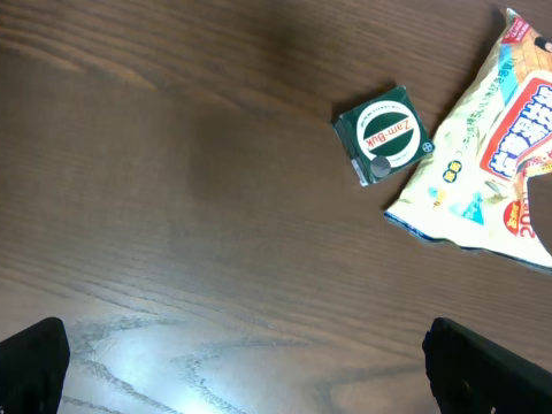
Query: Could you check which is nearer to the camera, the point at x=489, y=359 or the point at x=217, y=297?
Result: the point at x=489, y=359
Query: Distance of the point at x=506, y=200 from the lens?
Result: ~30 cm
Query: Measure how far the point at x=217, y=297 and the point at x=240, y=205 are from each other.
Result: ~8 cm
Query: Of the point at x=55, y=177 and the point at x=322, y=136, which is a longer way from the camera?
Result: the point at x=322, y=136
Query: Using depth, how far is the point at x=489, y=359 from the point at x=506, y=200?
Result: ~27 cm
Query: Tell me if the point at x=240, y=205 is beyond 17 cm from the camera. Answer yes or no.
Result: yes
